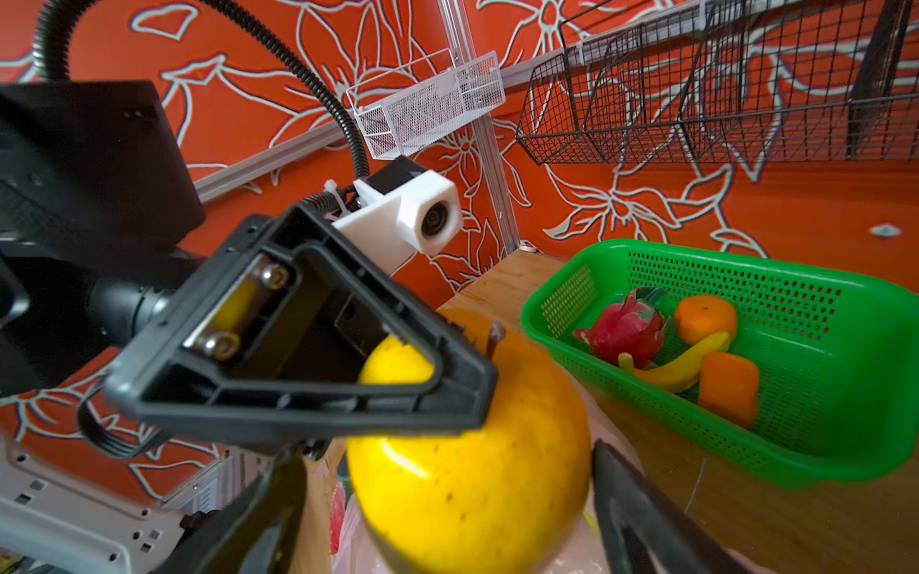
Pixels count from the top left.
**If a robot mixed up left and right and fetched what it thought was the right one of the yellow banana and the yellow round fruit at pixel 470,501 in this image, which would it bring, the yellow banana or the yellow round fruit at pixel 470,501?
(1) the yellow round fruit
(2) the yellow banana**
(1) the yellow round fruit

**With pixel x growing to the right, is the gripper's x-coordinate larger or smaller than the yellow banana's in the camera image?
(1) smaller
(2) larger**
(1) smaller

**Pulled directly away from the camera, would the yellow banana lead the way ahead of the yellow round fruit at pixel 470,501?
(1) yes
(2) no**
(1) yes

